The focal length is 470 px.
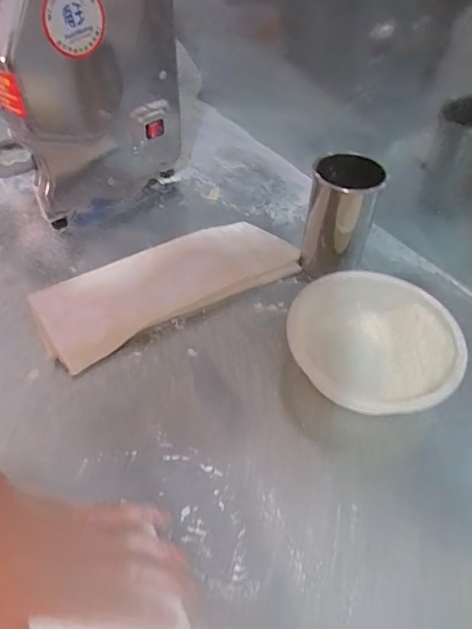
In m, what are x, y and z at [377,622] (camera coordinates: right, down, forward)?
(0.118, 0.259, 0.393)

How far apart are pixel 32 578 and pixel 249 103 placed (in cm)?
108.5

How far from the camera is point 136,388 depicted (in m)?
0.538

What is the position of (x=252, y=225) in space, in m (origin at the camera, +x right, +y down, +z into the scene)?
(0.027, -0.142, 0.739)

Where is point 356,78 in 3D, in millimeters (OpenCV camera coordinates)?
(253, -498, 975)

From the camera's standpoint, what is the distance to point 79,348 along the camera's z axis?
560 mm

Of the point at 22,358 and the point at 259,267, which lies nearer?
the point at 22,358

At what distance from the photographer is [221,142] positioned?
3.187ft

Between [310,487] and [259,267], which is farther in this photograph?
[259,267]

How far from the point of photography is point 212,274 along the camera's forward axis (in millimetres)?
657

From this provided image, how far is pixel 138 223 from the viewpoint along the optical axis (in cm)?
77.1

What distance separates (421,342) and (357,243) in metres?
0.179

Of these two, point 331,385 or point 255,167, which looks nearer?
point 331,385

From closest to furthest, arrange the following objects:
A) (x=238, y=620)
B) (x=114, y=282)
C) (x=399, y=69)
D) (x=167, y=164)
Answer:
(x=238, y=620), (x=114, y=282), (x=167, y=164), (x=399, y=69)

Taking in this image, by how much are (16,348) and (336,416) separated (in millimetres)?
384

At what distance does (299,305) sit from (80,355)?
0.870 ft

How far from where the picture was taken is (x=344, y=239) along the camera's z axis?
0.660 metres

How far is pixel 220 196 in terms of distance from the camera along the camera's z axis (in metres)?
0.817

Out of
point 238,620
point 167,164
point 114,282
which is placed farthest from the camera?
point 167,164

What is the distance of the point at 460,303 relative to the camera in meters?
0.686

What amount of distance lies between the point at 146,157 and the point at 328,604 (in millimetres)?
653

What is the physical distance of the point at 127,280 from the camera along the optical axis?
63.9 centimetres

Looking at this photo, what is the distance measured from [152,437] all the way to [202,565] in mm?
137
